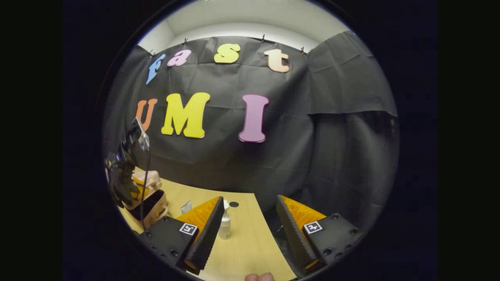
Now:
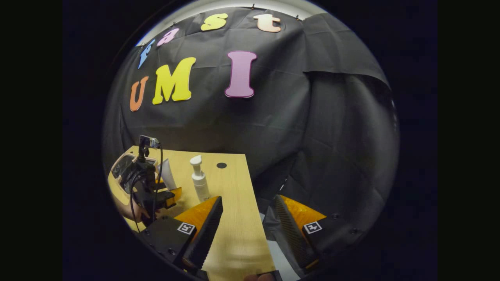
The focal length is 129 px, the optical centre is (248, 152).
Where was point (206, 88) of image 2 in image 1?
[219, 129]
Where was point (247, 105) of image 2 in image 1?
[258, 148]
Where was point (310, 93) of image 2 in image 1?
[314, 134]
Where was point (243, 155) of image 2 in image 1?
[252, 194]
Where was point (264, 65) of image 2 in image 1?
[274, 110]
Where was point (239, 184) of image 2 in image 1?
[254, 222]
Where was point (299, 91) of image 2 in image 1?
[304, 133]
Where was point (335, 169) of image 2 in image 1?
[340, 201]
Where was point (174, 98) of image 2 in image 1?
[186, 133]
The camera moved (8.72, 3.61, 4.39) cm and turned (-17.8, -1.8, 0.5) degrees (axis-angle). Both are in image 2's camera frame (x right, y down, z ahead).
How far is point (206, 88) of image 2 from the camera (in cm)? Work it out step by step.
Same point in image 1: (219, 129)
Lens distortion: too large to triangulate
Estimated depth ≈ 58.8 cm
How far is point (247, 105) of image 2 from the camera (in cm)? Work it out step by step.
Same point in image 1: (258, 148)
Lens distortion: too large to triangulate
Estimated depth ≈ 66.5 cm
